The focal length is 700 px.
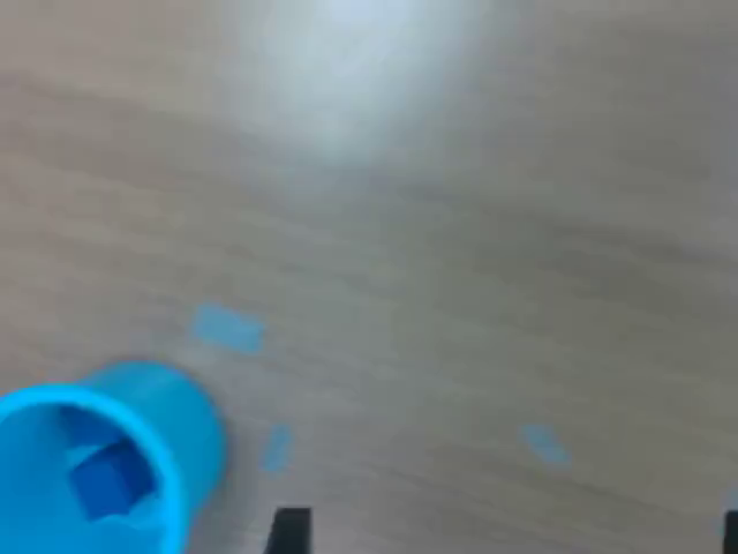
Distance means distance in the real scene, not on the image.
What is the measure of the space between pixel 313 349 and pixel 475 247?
0.293 feet

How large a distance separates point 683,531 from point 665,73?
0.670 ft

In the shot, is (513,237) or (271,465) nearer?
(513,237)

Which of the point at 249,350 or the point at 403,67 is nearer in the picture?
the point at 403,67

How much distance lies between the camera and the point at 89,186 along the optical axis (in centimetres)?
33.1

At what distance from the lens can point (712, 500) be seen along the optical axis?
1.056 feet

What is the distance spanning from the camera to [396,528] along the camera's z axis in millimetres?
341

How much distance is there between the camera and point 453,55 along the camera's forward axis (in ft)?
0.995

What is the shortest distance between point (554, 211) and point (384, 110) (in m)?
0.087

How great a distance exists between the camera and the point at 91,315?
13.43 inches

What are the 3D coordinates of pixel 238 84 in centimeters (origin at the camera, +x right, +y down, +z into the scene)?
(-5.8, -8.7, 31.6)

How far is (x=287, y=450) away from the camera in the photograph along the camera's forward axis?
1.119 feet

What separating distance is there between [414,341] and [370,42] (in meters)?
0.134

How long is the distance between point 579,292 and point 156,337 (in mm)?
198

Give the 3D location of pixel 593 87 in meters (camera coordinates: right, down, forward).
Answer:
(0.095, -0.081, 0.299)

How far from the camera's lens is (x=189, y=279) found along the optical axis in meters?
0.333

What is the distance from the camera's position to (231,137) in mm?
320

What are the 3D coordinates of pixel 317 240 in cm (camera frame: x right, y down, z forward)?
(-2.3, -1.8, 32.3)

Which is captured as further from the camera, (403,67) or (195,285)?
(195,285)

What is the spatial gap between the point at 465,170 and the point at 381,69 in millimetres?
57

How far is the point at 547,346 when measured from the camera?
1.046 feet
